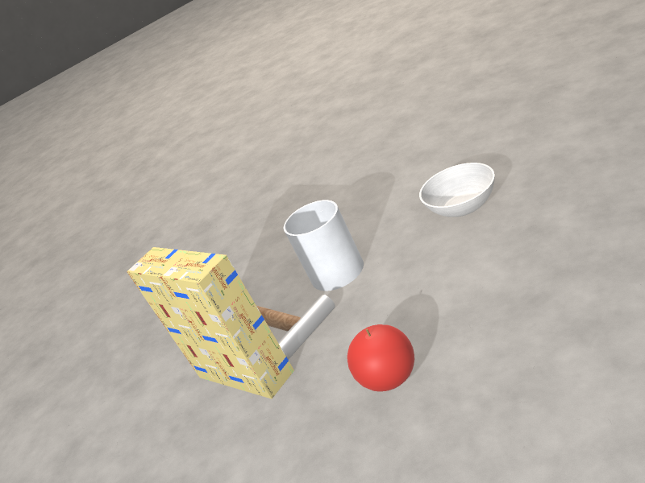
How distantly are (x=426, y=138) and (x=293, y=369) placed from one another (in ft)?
1.965

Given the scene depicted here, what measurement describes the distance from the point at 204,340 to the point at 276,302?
20.3cm

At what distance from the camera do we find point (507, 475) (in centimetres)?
71.1

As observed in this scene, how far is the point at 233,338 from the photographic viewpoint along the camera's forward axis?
88.7 cm

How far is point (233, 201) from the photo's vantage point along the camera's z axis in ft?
4.894

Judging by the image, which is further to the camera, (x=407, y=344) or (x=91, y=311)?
(x=91, y=311)

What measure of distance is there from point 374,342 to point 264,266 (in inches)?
16.88

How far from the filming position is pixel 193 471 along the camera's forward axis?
0.893 meters

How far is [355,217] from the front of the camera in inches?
48.75

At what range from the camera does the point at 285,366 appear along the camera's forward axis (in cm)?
95.9

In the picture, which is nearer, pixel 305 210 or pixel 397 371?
pixel 397 371

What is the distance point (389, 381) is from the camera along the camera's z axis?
834 millimetres

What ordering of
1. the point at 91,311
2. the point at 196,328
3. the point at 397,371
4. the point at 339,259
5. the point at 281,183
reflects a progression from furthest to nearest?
the point at 281,183 → the point at 91,311 → the point at 339,259 → the point at 196,328 → the point at 397,371

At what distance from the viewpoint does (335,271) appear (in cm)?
107.1

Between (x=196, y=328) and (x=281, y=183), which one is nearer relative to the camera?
(x=196, y=328)

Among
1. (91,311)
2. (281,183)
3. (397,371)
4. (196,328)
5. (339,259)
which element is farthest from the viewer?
(281,183)

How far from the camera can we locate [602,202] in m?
1.000

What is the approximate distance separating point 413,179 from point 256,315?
0.473 metres

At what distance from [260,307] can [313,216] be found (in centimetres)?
16.2

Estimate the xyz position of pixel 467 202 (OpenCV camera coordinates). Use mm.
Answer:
(214, -58, 1061)

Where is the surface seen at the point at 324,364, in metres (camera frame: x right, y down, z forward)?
(0.003, 0.164, 0.958)

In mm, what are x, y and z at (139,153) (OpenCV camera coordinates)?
(-509, -246, 1998)

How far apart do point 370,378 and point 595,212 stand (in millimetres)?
407
